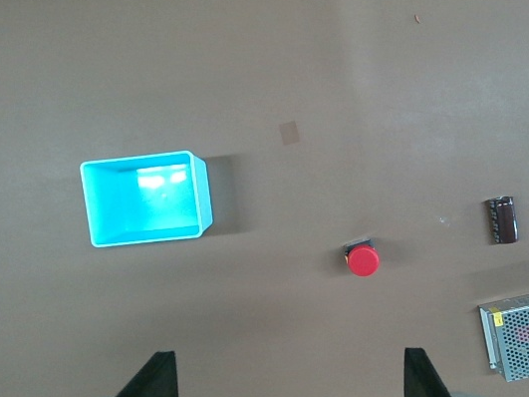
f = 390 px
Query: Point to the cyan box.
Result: (202, 196)
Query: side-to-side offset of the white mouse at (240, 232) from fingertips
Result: No white mouse in view.
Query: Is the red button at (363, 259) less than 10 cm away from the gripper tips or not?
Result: Nope.
